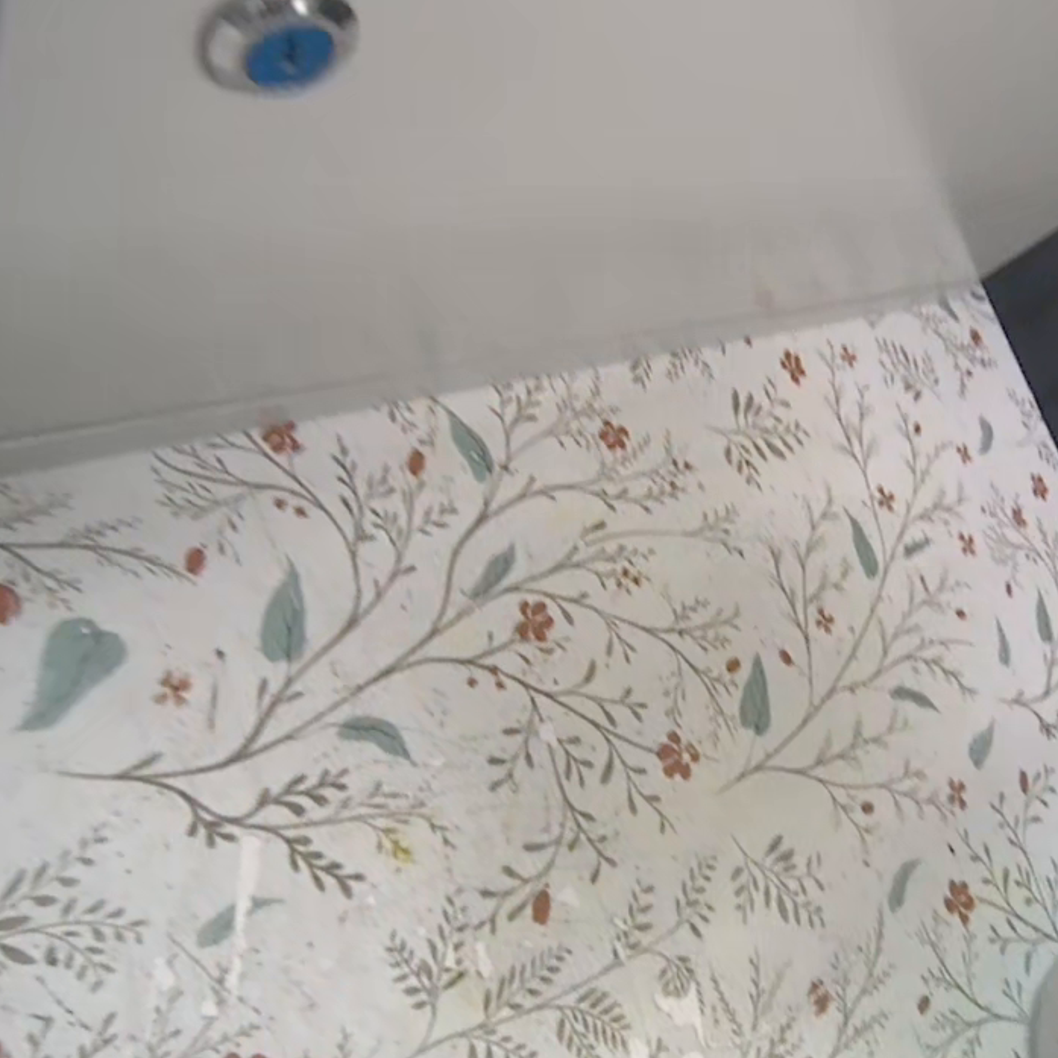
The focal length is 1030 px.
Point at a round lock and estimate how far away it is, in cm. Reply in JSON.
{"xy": [283, 32], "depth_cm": 16.9}
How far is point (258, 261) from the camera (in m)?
0.243
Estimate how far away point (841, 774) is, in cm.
44.4
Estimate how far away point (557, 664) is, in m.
0.377
